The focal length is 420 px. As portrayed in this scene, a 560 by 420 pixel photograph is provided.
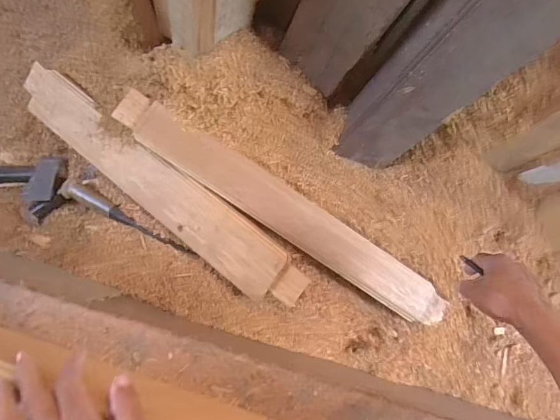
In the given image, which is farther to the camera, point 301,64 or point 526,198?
point 526,198

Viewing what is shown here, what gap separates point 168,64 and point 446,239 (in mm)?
664

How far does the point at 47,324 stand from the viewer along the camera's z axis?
53.3cm

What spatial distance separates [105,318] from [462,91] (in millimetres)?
573

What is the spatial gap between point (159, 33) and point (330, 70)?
38.9 centimetres

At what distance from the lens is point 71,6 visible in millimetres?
866

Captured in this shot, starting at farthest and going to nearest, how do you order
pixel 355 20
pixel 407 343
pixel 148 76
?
1. pixel 407 343
2. pixel 148 76
3. pixel 355 20

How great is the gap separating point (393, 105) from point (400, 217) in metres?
0.292

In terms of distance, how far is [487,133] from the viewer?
743 millimetres

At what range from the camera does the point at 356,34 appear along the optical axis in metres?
0.592

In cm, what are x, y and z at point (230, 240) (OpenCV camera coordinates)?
(-8.9, 5.5, 75.5)

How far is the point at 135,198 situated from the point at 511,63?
2.225 ft

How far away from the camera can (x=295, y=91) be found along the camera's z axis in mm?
739

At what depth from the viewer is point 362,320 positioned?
84.6cm

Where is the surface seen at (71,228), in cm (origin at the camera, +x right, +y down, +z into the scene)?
(-44.1, 4.0, 87.8)

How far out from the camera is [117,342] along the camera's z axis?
1.735ft

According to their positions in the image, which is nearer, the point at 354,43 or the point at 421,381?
the point at 354,43

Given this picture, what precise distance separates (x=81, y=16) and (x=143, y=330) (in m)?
0.688

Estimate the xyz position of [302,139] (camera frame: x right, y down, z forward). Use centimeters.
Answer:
(4.5, -13.7, 80.9)

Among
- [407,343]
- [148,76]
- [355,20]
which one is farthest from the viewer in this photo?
[407,343]

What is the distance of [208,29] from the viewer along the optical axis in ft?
2.127

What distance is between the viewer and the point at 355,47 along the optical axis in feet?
2.014
